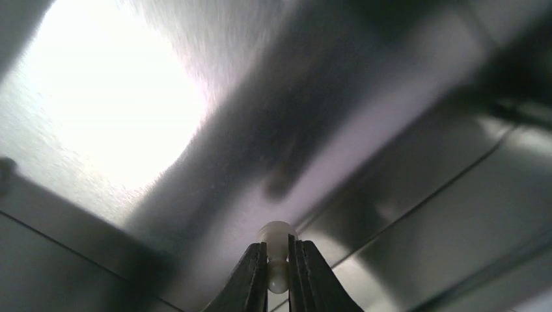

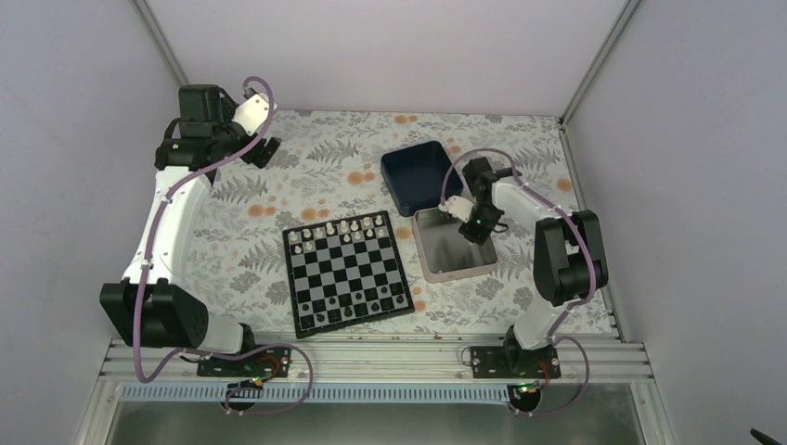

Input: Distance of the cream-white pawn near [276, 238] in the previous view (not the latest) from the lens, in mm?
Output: approx. 104 mm
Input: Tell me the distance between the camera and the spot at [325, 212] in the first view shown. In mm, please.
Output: approx. 128 mm
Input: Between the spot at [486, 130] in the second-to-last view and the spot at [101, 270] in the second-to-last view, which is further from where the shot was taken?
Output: the spot at [101, 270] in the second-to-last view
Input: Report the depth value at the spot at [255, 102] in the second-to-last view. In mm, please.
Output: approx. 104 mm
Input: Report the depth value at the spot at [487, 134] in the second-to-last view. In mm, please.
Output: approx. 112 mm
